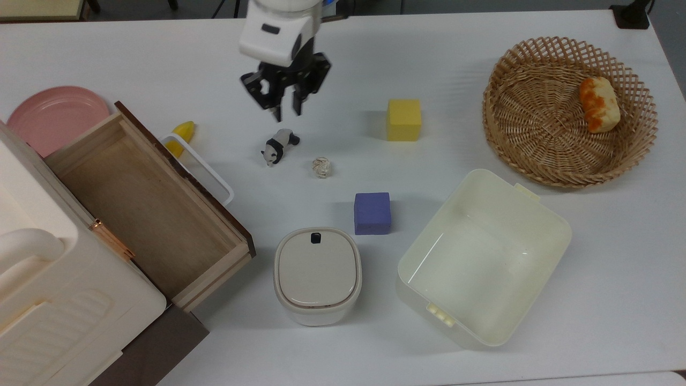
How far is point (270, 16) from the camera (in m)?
0.557
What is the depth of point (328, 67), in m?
0.704
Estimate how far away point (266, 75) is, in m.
0.659
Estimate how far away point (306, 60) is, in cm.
63.8
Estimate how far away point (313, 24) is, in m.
0.586
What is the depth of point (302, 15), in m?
0.561
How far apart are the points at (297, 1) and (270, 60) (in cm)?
7.2
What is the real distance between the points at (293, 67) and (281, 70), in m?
0.016
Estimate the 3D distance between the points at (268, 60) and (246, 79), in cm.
11.8
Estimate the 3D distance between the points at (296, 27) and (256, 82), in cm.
13.9
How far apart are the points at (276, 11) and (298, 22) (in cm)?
2.8
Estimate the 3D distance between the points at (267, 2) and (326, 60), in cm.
16.7
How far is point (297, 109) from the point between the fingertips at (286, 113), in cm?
2.2
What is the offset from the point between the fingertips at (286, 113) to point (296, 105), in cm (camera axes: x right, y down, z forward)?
1.7, -1.2, -1.2
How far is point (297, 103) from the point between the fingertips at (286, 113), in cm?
3.1
